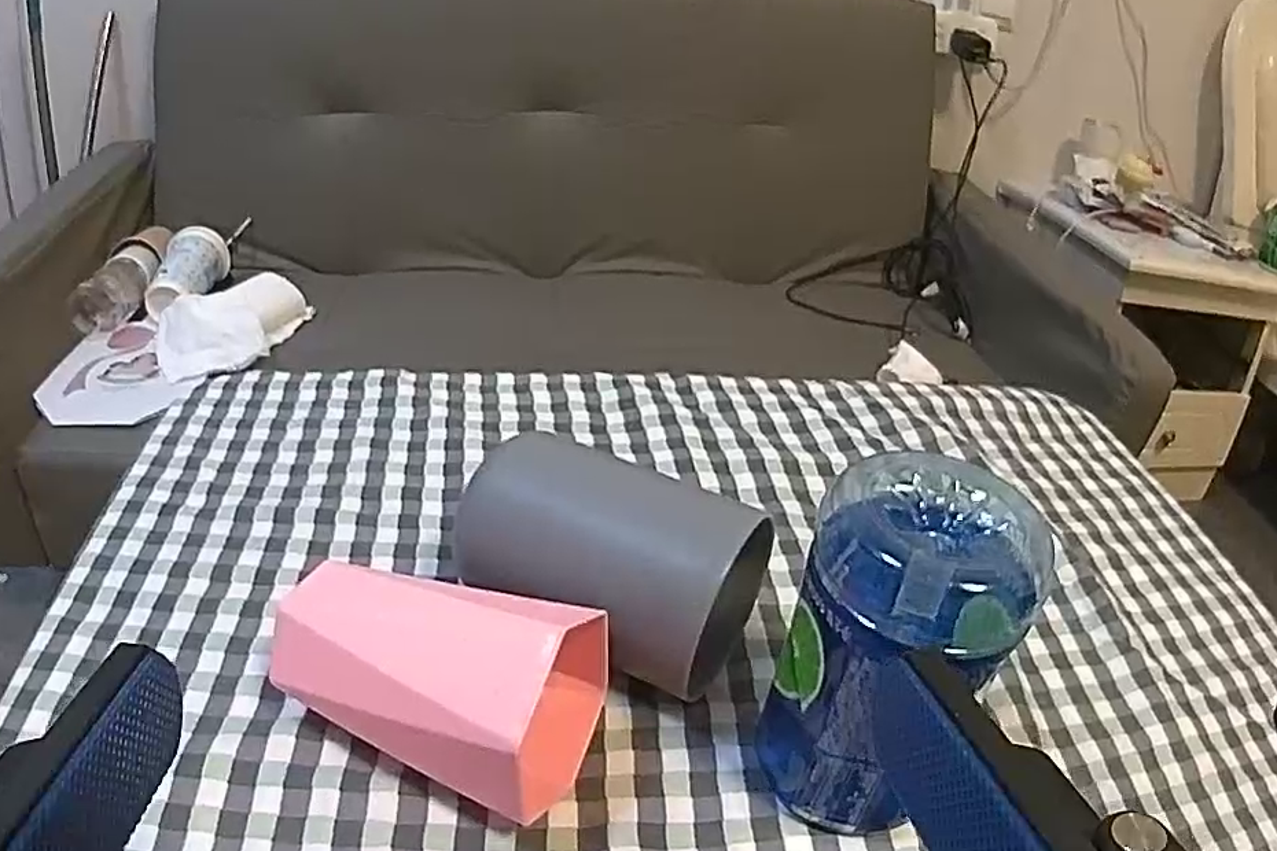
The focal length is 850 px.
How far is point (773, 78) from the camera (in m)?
1.112
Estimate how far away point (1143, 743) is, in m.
0.253
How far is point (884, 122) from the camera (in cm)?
113.0
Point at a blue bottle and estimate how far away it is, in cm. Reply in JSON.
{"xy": [926, 549], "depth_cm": 20.4}
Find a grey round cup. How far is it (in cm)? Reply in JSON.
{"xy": [559, 518], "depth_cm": 28.6}
